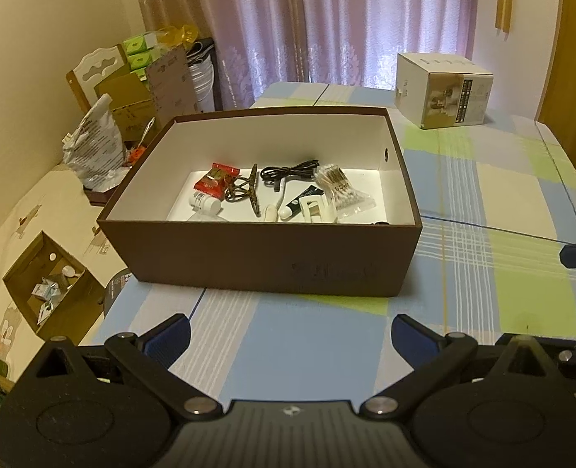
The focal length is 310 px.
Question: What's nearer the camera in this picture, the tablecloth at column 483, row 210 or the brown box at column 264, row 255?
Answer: the brown box

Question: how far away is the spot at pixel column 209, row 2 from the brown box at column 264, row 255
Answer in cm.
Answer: 169.1 cm

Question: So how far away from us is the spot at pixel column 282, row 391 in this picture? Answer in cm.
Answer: 28.2 cm

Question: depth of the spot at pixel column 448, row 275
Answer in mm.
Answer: 354 mm

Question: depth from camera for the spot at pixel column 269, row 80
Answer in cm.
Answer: 158.6 cm

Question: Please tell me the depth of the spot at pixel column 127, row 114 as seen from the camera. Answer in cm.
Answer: 106.9 cm

